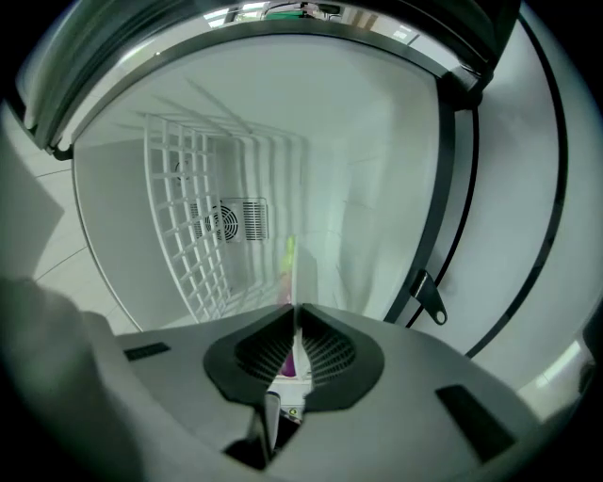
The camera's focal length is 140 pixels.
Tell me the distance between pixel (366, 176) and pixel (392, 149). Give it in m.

0.062 m

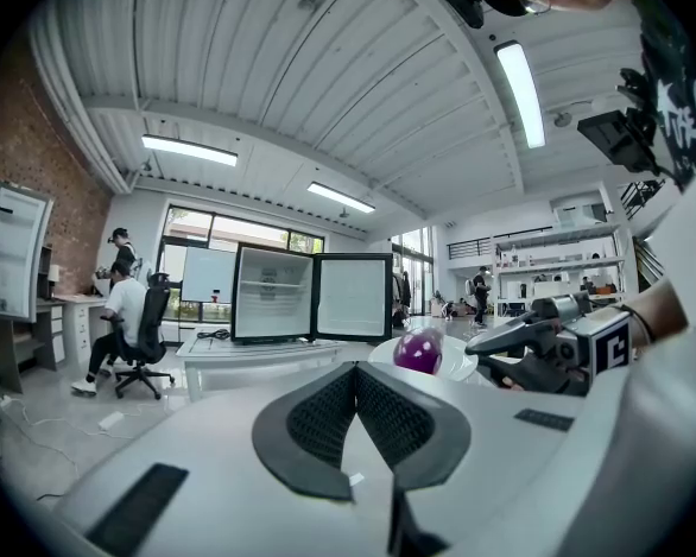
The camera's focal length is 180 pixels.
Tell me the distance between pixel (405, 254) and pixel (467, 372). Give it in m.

5.073 m

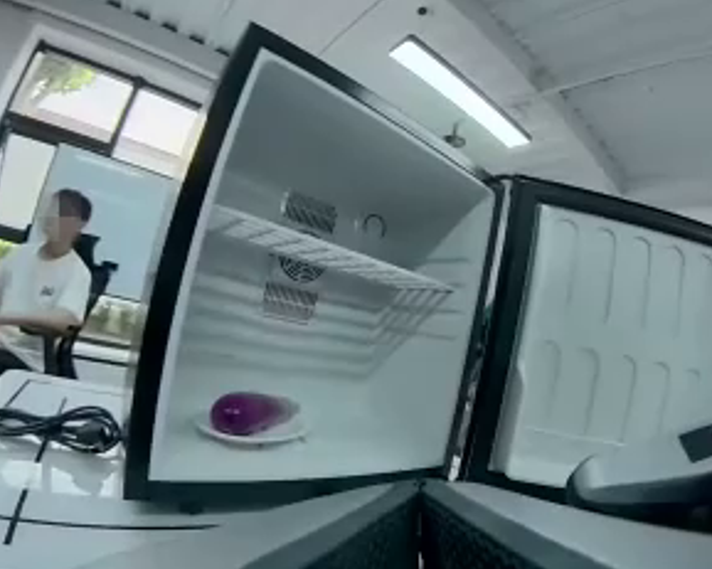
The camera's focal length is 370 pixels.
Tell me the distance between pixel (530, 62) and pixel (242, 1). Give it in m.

2.007 m

